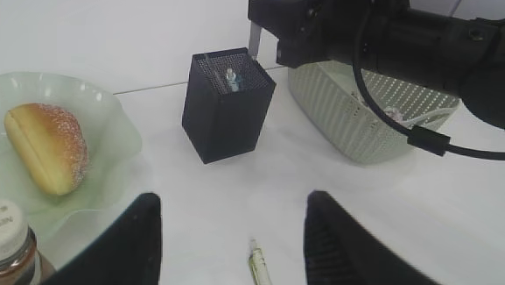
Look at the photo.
Prompt: Measuring x from the photo's centre, increasing to the right, is the bottle at pixel <3, 261>'s horizontal error negative or positive?
[A] positive
[B] negative
Response: B

Prompt: Hit the bottle at pixel <3, 261> from its left side, as seen in the image: would it move toward the picture's middle?
[A] yes
[B] no
Response: A

